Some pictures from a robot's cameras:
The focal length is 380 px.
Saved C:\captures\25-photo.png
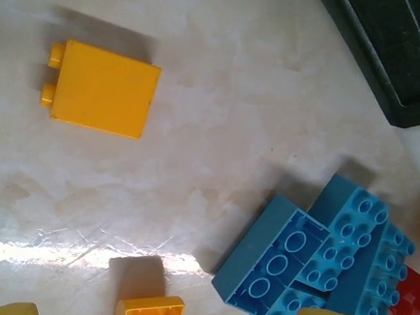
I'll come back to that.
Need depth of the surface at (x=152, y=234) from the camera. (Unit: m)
0.197 m.
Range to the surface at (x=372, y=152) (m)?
0.238 m.
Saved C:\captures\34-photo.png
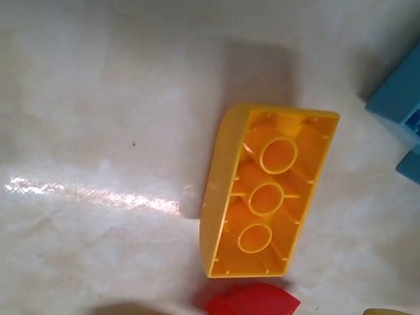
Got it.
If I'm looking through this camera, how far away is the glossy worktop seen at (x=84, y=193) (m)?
0.134 m.
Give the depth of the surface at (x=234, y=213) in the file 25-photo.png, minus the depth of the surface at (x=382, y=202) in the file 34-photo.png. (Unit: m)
0.035 m.
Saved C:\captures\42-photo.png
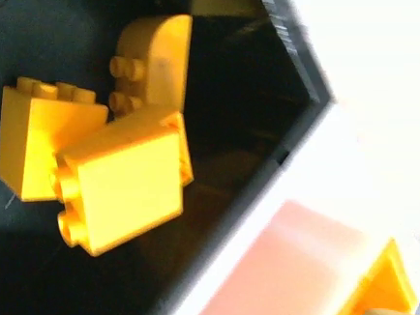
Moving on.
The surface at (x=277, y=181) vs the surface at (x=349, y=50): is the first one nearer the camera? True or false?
True.
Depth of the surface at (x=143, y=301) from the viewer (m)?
0.143 m.
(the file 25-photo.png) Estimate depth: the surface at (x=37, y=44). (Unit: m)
0.148 m.
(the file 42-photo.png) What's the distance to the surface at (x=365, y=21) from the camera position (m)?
0.299 m.
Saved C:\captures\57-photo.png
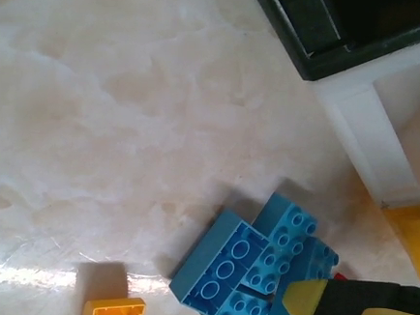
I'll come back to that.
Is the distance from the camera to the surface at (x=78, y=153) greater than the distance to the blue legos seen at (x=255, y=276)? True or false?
False.
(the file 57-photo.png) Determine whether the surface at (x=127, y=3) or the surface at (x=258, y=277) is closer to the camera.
The surface at (x=127, y=3).
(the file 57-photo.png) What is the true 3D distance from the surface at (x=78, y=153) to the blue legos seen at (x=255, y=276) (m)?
0.138 m.
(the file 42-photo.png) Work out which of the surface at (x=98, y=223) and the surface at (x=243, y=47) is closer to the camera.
The surface at (x=98, y=223).
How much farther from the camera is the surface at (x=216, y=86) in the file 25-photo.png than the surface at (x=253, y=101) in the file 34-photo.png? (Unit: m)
0.046 m.
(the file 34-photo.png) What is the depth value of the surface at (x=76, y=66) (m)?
0.116 m.
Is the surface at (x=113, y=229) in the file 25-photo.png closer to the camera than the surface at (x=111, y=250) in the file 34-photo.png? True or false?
False.
